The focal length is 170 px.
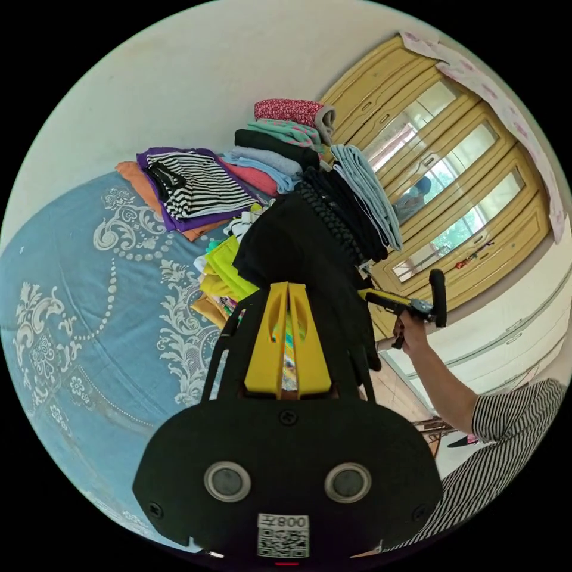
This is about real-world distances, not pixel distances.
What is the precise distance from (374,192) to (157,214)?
912 millimetres

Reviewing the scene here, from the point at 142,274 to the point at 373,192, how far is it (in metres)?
0.945

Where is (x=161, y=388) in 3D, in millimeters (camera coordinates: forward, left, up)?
(306, 316, -246)

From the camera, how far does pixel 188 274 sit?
47.5cm

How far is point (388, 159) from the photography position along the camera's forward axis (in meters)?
1.011

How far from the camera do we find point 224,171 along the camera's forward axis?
0.635m

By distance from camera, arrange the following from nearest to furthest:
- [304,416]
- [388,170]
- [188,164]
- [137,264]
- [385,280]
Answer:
[304,416] < [137,264] < [188,164] < [388,170] < [385,280]

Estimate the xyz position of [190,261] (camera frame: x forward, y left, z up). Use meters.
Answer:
(0.496, 0.317, 0.097)

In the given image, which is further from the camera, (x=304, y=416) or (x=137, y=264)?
(x=137, y=264)

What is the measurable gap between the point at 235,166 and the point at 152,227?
0.534 meters

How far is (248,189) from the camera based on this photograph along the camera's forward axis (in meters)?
0.677

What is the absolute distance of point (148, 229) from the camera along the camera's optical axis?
439 millimetres

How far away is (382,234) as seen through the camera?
0.686m

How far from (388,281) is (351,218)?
4.162 feet

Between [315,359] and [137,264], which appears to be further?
[137,264]

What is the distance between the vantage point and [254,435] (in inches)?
1.63

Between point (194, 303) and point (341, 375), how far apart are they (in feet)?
1.542

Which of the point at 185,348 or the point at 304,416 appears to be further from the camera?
the point at 185,348

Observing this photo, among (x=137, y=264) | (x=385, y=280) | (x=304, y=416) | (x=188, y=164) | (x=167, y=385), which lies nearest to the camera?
(x=304, y=416)

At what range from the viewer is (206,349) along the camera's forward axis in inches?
16.40

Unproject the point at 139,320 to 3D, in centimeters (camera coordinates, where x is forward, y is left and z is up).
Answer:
(34.0, 39.9, -8.0)

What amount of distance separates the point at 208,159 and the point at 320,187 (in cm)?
56.0

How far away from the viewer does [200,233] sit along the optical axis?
539mm
